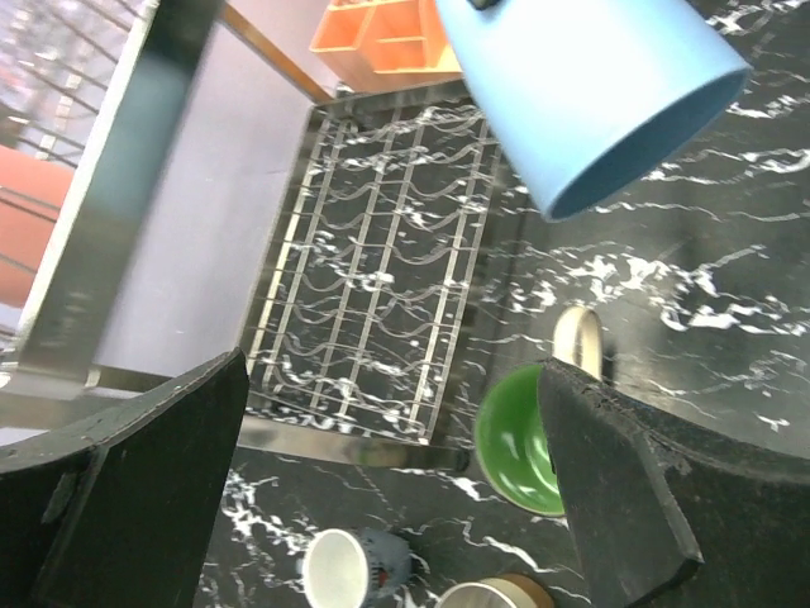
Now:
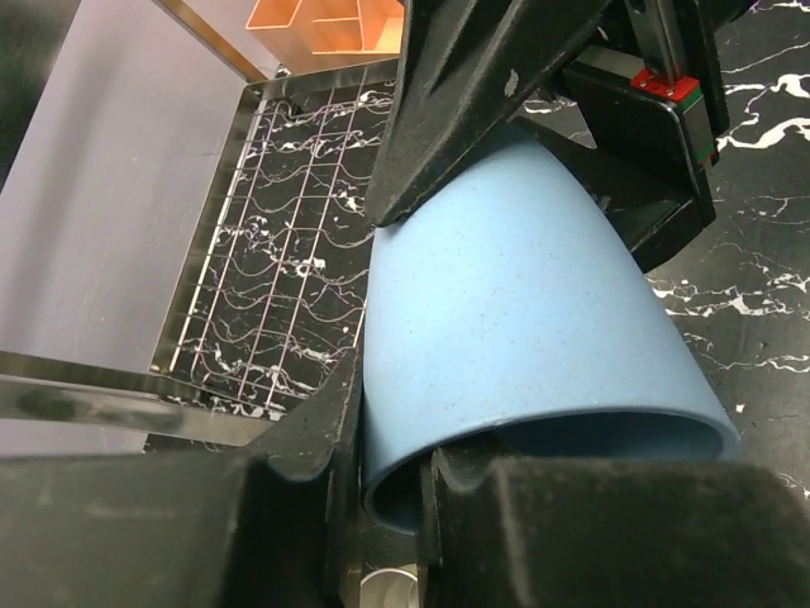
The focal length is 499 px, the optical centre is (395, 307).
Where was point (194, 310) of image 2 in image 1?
[264, 324]
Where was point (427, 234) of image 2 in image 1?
moved
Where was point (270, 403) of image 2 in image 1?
[341, 414]
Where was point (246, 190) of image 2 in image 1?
[312, 207]
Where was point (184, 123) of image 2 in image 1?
[253, 144]
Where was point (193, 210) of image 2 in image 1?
[261, 227]
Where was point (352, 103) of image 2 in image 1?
[416, 120]
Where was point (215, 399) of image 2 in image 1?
[285, 409]
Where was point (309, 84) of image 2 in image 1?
[372, 103]
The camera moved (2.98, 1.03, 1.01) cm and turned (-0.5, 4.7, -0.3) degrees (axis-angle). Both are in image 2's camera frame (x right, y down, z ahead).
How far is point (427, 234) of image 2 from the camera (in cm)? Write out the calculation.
Same point in image 1: it moved, so can't triangulate
Estimated depth ≈ 11.4 cm
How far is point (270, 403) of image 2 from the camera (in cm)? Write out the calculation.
Same point in image 1: (341, 414)
Lens distortion: small
Corrected for the turn = (341, 414) rotated by (0.5, -4.7, 0.3) degrees = (299, 410)
Shift in x = 299 - 270 = 29 px
Pixels from centre = 299 - 395 = -96 px
Depth = (focal length * move right - pixels from centre * move ahead) / shift = (499 * 2.98 - (-96) * 1.01) / 29 = (1487.02 - (-96.96)) / 29 = 1583.98 / 29 = 54.6 cm
